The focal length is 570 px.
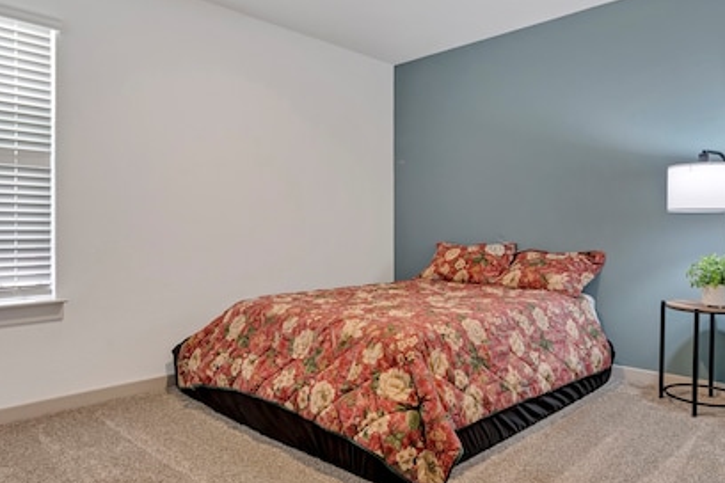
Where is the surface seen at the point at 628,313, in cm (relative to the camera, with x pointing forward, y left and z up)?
(341, -163, -44)

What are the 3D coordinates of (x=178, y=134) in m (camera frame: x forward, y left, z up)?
(3.41, 1.09, 0.64)

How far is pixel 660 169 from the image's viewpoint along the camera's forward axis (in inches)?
128

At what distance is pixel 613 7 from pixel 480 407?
2622mm

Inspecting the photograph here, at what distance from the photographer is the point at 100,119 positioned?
3090 mm

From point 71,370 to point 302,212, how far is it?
175 cm

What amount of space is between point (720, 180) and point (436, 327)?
1.58 meters

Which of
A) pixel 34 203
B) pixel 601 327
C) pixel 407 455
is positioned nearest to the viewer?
pixel 407 455

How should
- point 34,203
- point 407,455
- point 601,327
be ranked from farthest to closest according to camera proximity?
point 601,327 → point 34,203 → point 407,455

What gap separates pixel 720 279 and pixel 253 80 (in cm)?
299

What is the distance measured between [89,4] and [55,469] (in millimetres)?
2278

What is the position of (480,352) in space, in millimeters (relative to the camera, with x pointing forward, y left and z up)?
(2505, -528, -490)

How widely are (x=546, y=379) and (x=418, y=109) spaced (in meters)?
2.58

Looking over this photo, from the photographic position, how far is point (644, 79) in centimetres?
330

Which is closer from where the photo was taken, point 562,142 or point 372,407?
point 372,407

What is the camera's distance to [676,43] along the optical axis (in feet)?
10.3

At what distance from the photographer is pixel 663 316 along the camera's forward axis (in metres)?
2.98

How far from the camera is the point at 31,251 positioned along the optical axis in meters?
2.91

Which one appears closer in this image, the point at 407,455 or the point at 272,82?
the point at 407,455

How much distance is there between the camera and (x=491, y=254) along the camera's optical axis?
3817 millimetres

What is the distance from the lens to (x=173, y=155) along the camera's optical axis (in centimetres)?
339

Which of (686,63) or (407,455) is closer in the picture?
(407,455)

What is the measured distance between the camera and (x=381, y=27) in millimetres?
3902
